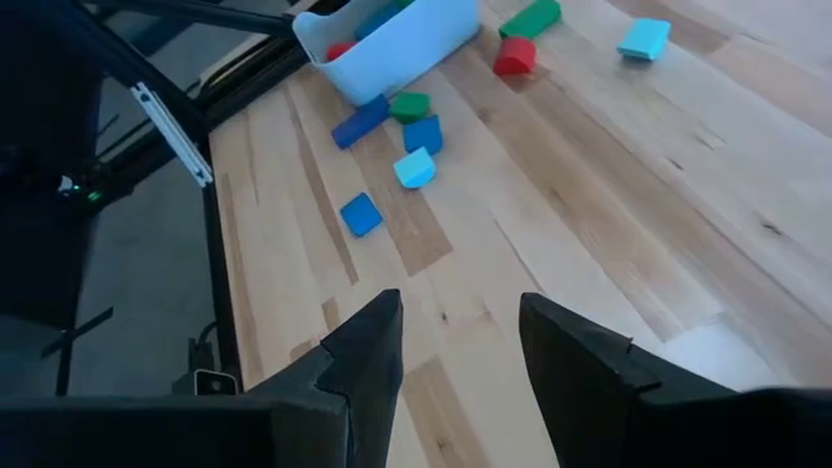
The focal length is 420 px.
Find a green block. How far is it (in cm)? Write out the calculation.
Position in the image: (411, 104)
Opposite edges: (390, 108), (428, 108)
Span in pixels = 428 - 390 = 38 px
Physical span ≈ 4.1 cm
Distance from the camera = focal length * physical span / span in pixels = 420 * 4.1 / 38 = 45.3 cm
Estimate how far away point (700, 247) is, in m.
0.287
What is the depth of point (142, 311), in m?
1.798
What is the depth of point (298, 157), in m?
0.510
